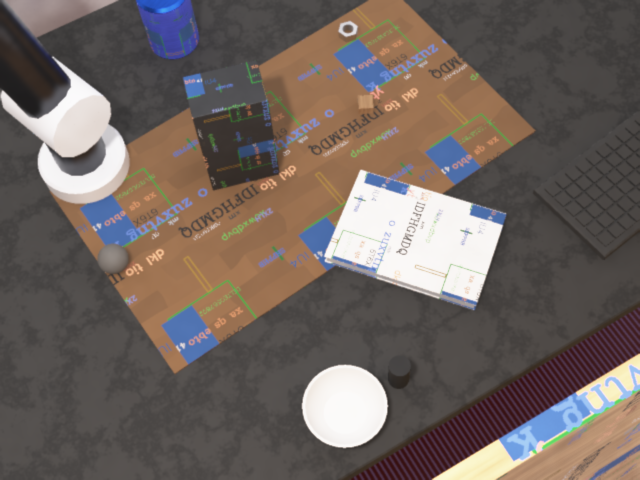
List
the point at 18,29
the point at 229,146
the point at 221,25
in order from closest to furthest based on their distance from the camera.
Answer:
the point at 18,29, the point at 229,146, the point at 221,25

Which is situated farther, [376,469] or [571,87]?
[376,469]

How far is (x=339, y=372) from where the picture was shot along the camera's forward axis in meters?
1.148

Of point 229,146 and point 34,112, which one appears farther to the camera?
point 229,146

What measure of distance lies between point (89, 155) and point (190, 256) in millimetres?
188

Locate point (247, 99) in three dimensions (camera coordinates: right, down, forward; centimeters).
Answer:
(-8.8, -17.0, 115.1)

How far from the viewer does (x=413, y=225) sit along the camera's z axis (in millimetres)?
1242

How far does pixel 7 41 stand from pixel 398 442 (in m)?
0.633

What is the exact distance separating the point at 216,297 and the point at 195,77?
0.281 m

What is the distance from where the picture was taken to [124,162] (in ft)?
4.244

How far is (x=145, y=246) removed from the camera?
4.143ft

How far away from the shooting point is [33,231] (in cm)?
128.4

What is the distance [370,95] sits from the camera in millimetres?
1341

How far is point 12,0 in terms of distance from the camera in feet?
4.774

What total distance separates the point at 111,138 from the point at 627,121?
710mm

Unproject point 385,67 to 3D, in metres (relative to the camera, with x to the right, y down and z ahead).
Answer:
(0.095, -0.251, 1.380)

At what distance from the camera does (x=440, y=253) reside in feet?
4.008
